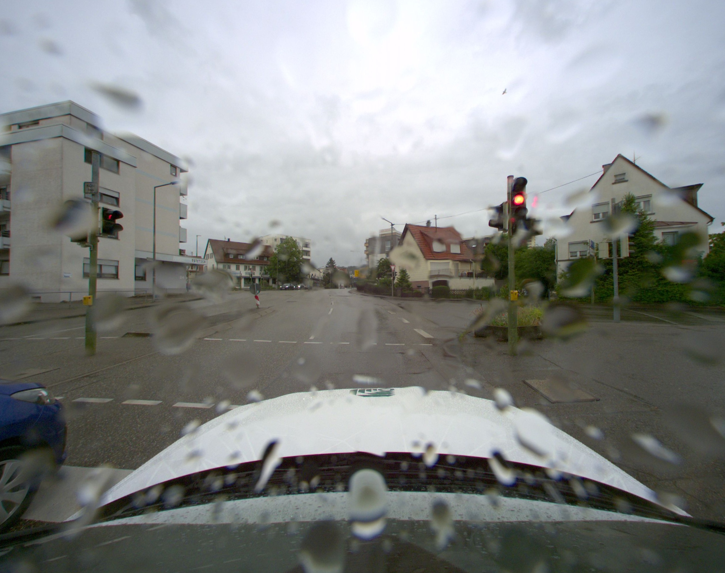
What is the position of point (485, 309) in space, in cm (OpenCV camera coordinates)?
(347, 63, 778)

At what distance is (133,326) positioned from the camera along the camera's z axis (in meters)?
9.83

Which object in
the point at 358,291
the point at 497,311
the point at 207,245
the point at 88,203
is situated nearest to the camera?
the point at 88,203

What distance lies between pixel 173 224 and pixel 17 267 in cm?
1213

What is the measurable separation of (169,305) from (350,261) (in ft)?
149

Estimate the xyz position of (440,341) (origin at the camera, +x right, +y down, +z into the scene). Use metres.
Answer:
(2.12, 1.46, 7.46)

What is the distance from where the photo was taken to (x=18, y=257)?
2139cm

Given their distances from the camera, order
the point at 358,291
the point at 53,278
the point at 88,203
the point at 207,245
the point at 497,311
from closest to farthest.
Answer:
the point at 88,203 < the point at 497,311 < the point at 53,278 < the point at 358,291 < the point at 207,245

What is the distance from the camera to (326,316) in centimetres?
1282

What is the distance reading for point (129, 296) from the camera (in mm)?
24981

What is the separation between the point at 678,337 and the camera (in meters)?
6.24

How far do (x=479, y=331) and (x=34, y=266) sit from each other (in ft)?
101

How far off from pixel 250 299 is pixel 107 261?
57.5ft

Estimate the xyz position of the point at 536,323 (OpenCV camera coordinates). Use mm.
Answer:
(4349, 915, 6868)

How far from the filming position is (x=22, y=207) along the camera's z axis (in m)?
21.3

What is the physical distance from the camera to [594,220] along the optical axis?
70.5ft

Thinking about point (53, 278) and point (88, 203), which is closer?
point (88, 203)

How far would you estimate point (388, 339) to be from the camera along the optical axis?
301 inches

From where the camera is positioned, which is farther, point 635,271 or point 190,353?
point 635,271

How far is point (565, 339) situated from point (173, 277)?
3566cm

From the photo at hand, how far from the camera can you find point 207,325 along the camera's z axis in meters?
9.03

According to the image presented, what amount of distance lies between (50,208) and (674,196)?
145 feet
